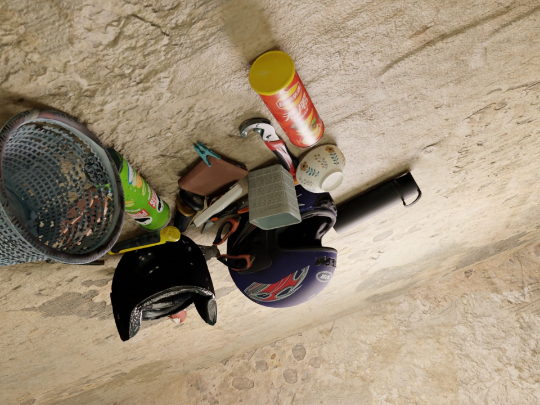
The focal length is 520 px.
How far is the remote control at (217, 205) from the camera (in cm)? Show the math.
Edges: (193, 222), (246, 185)
Physical size across the view ≈ 13.4 cm
Apparent size = √((246 − 193)² + (222 − 185)²) = 65 px
Distance = focal length × physical size / apparent size = 520 × 13.4 / 65 = 107.2 cm
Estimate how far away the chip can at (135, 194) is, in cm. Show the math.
Edges: (107, 150), (170, 218)
Physical size across the view ≈ 17.1 cm
Apparent size = √((170 − 107)² + (218 − 150)²) = 93 px
Distance = focal length × physical size / apparent size = 520 × 17.1 / 93 = 95.6 cm
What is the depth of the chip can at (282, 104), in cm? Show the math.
Edges: (262, 53), (308, 147)
Physical size across the view ≈ 17.3 cm
Apparent size = √((308 − 262)² + (147 − 53)²) = 105 px
Distance = focal length × physical size / apparent size = 520 × 17.3 / 105 = 85.7 cm
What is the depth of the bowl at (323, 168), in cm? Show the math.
Edges: (297, 168), (344, 168)
Physical size across the view ≈ 10.2 cm
Apparent size = 344 − 297 = 47 px
Distance = focal length × physical size / apparent size = 520 × 10.2 / 47 = 112.9 cm
